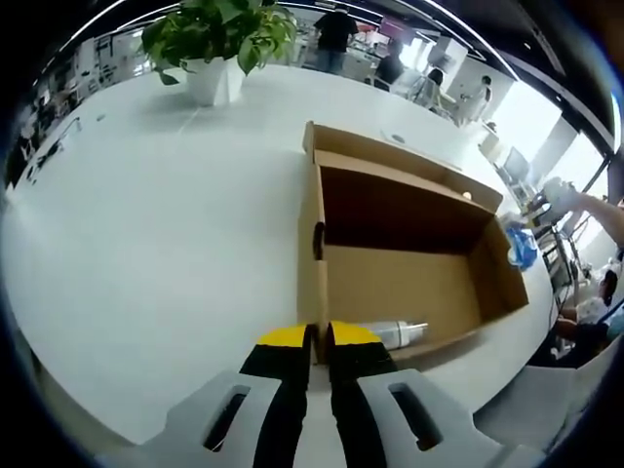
depth check: the bottle @ x=394, y=333 beyond the shoe box @ x=409, y=253? Answer yes or no.
No.
what's the real distance the shoe box @ x=409, y=253 to the spot at x=340, y=271
No need to be exact.
11 cm.
Tell me which of the spot at x=487, y=274 and the spot at x=267, y=293 sits nearer to the lens.
The spot at x=267, y=293.
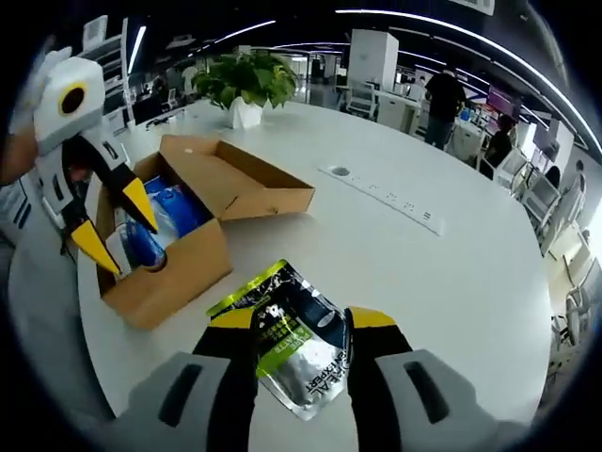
depth check: the potted plant @ x=246, y=80 beyond the spot at x=275, y=287? Answer yes or no.
Yes.
what's the real distance the socket strip @ x=386, y=193 to the potted plant @ x=246, y=80
No need to be exact.
54 cm.
Tell me which of the brown shoe box @ x=179, y=273 and the socket strip @ x=386, y=193 sits nearer to the lens.
The brown shoe box.
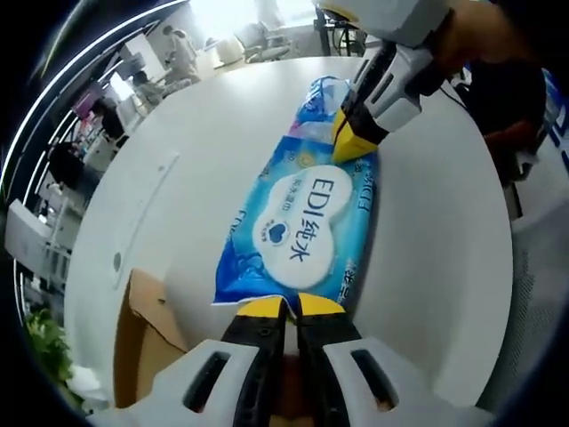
depth check: the spot at x=450, y=240 beyond the spot at x=197, y=129? Answer yes or no.
No.
what's the real distance the spot at x=284, y=52 to the wipes pack @ x=298, y=227
No need to be exact.
250 cm.
Tell me which of the spot at x=284, y=52 and the wipes pack @ x=298, y=227 sits nearer to the lens.
The wipes pack @ x=298, y=227.
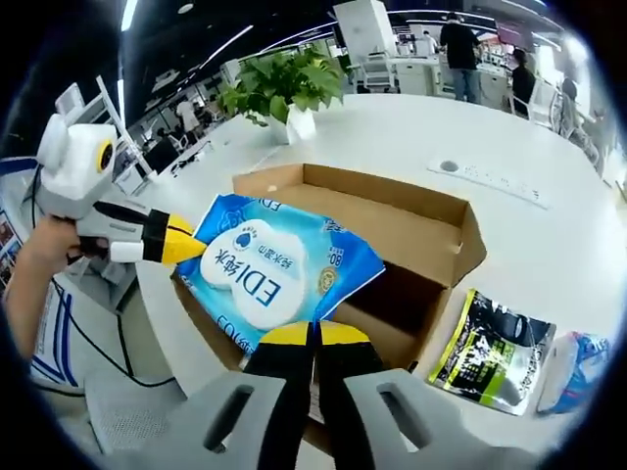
depth check: the spot at x=424, y=274 beyond the spot at x=347, y=184? Answer yes or no.
No.
what's the real distance the spot at x=398, y=121 to the spot at x=458, y=239
No need to be exact.
48 cm.
Tell me which of the spot at x=458, y=239 and the spot at x=332, y=244 sits nearer to the lens.
The spot at x=332, y=244.
